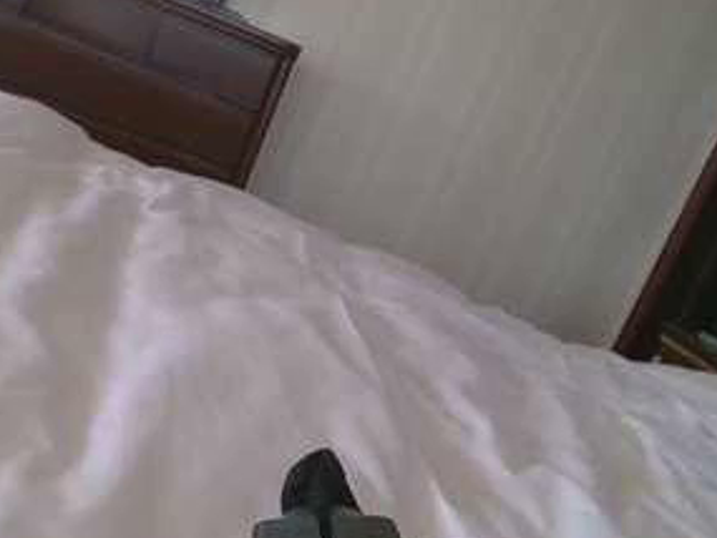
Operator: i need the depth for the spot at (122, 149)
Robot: around 2.827 m
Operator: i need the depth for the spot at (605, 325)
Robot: around 3.771 m
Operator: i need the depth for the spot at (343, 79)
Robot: around 3.389 m
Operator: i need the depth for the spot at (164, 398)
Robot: around 0.563 m
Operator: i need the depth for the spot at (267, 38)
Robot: around 2.834 m
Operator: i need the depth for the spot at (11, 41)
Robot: around 2.700 m
